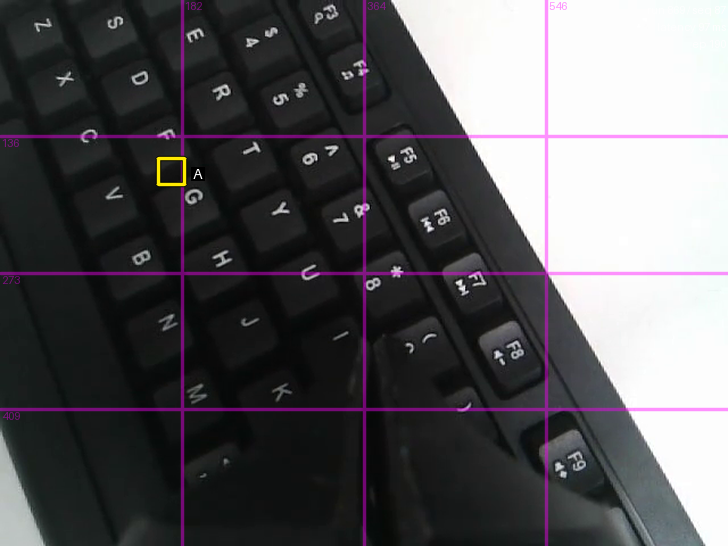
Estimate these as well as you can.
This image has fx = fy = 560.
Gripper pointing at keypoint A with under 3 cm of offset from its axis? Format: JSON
{"estimate": false}

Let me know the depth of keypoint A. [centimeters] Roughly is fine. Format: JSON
{"estimate_cm": 15}

